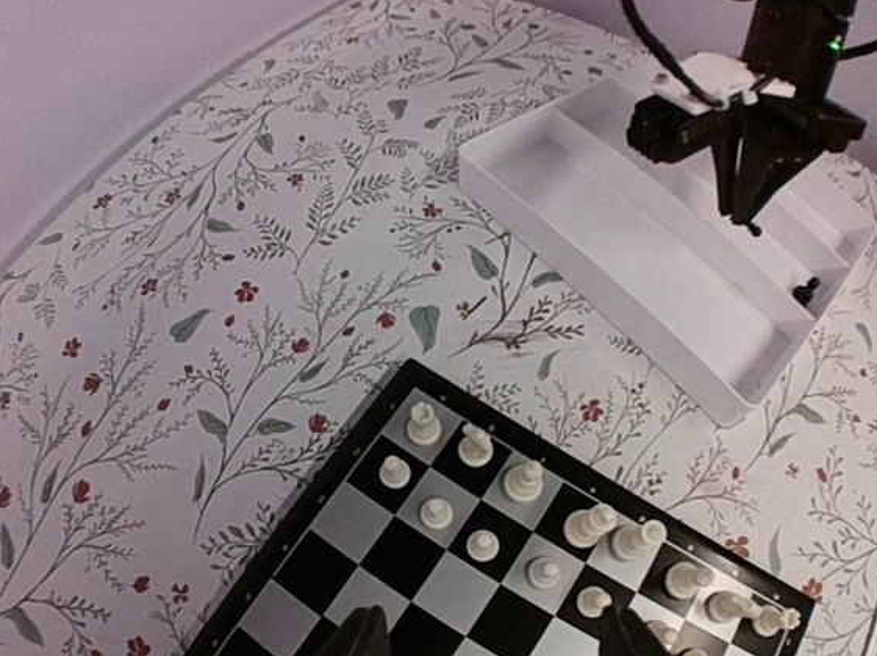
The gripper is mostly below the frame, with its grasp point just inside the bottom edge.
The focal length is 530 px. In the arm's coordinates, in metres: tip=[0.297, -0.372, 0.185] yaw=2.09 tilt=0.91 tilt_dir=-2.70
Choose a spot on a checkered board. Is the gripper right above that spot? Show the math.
Checkered board: at (494, 655)
Going straight down, the gripper lands at: (462, 619)
Error right in the picture ≈ 0.016 m
Error up in the picture ≈ -0.017 m
Picture right, in the arm's axes = (cos(yaw), sin(yaw)) = (cos(2.09), sin(2.09)) = (-0.496, 0.868)
Picture up, in the arm's axes = (-sin(yaw), cos(yaw)) = (-0.868, -0.496)
Move = error right × picture right + error up × picture up = 0.016 × (-0.496, 0.868) + (-0.017) × (-0.868, -0.496) = (0.007, 0.022) m
Goal = tip + move = (0.297, -0.372) + (0.007, 0.022) = (0.304, -0.350) m
Length of the move = √(0.007² + 0.022²) = 0.023 m
Lined up (within 0.02 m)? 0.023 ≥ 0.02, so no
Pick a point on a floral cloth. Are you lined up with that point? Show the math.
Floral cloth: at (286, 244)
Going straight down, the gripper lands at: (462, 619)
Error right in the picture ≈ -0.127 m
Error up in the picture ≈ 0.236 m
Picture right, in the arm's axes = (cos(yaw), sin(yaw)) = (cos(2.09), sin(2.09)) = (-0.496, 0.868)
Picture up, in the arm's axes = (-sin(yaw), cos(yaw)) = (-0.868, -0.496)
Move = error right × picture right + error up × picture up = -0.127 × (-0.496, 0.868) + 0.236 × (-0.868, -0.496) = (-0.142, -0.227) m
Goal = tip + move = (0.297, -0.372) + (-0.142, -0.227) = (0.155, -0.599) m
Length of the move = √((-0.142)² + (-0.227)²) = 0.268 m
Lined up (within 0.02 m)? 0.268 ≥ 0.02, so no
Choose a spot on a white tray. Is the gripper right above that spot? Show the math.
White tray: at (633, 233)
Going straight down, the gripper lands at: (462, 619)
Error right in the picture ≈ 0.121 m
Error up in the picture ≈ 0.259 m
Picture right, in the arm's axes = (cos(yaw), sin(yaw)) = (cos(2.09), sin(2.09)) = (-0.496, 0.868)
Picture up, in the arm's axes = (-sin(yaw), cos(yaw)) = (-0.868, -0.496)
Move = error right × picture right + error up × picture up = 0.121 × (-0.496, 0.868) + 0.259 × (-0.868, -0.496) = (-0.285, -0.023) m
Goal = tip + move = (0.297, -0.372) + (-0.285, -0.023) = (0.012, -0.395) m
Length of the move = √((-0.285)² + (-0.023)²) = 0.286 m
Lined up (within 0.02 m)? 0.286 ≥ 0.02, so no
